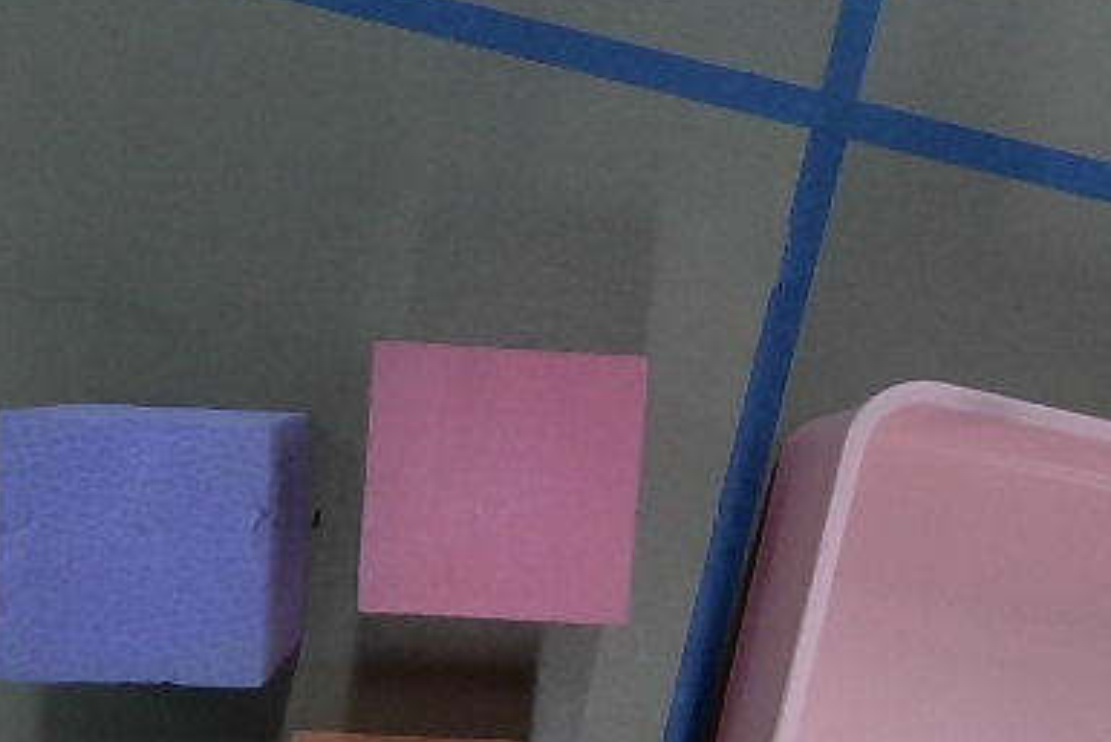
[INFO] the pink cube at x=503, y=477 grip opening: 5.8 cm
[INFO] Distance (the purple cube at x=148, y=547, the pink cube at x=503, y=477): 7.8 cm
